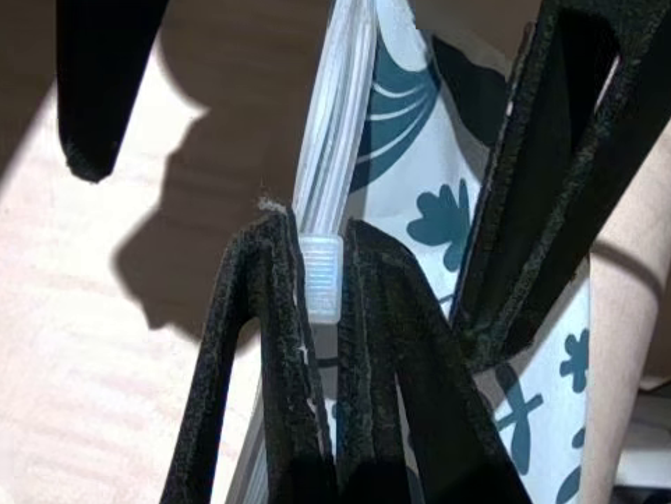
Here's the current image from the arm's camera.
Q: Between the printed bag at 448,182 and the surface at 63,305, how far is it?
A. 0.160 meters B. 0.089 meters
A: A. 0.160 meters
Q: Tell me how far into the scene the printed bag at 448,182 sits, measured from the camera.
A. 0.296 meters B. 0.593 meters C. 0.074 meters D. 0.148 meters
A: D. 0.148 meters
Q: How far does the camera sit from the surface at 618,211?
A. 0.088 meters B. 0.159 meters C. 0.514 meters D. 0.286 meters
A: D. 0.286 meters
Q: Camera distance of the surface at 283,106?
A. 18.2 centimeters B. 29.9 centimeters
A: B. 29.9 centimeters
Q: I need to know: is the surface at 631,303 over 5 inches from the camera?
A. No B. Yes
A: B. Yes
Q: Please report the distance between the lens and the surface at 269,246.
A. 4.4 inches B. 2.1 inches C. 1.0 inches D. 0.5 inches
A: A. 4.4 inches
